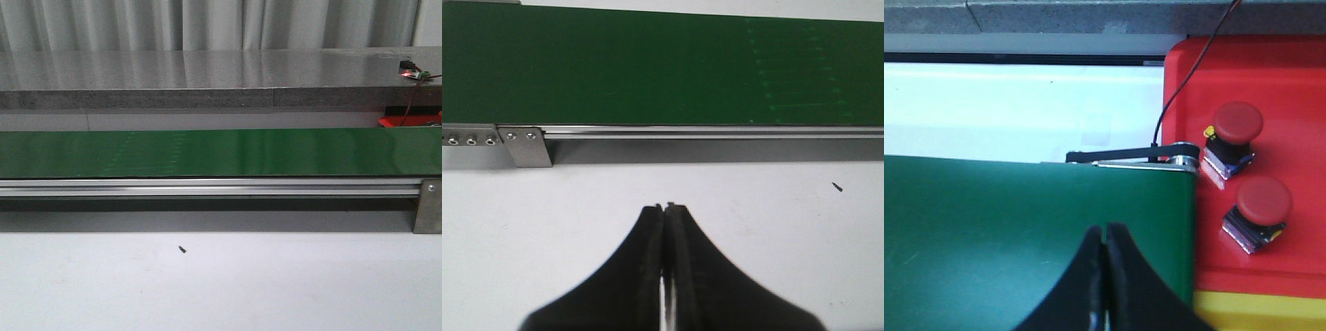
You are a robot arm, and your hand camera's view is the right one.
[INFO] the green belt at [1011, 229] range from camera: 294mm
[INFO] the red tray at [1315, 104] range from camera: 387mm
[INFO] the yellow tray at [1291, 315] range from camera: 279mm
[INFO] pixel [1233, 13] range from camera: 347mm
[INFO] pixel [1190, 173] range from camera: 298mm
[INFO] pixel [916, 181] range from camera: 324mm
